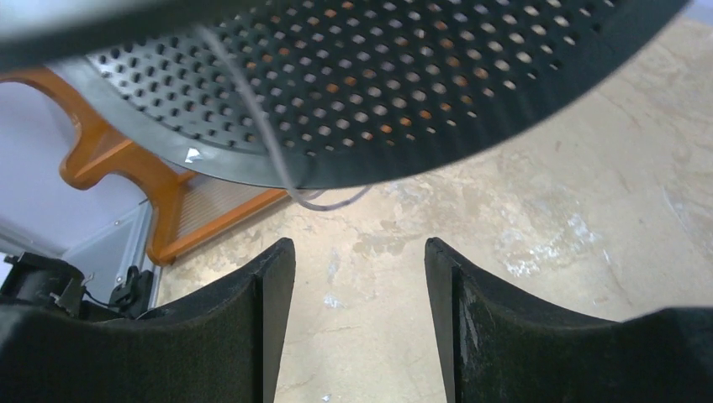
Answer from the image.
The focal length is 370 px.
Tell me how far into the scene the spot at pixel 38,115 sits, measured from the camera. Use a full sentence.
From the lens, the spot at pixel 38,115 is about 0.539m away.
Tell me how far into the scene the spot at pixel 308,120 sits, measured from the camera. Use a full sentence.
From the lens, the spot at pixel 308,120 is about 0.080m away.
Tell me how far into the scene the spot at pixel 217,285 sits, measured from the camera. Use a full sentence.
From the lens, the spot at pixel 217,285 is about 0.095m away.
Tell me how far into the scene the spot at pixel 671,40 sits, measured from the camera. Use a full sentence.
From the lens, the spot at pixel 671,40 is about 0.364m away.
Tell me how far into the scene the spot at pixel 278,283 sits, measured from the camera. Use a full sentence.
From the lens, the spot at pixel 278,283 is about 0.120m away.
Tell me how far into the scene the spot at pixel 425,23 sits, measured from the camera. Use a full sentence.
From the lens, the spot at pixel 425,23 is about 0.074m away.
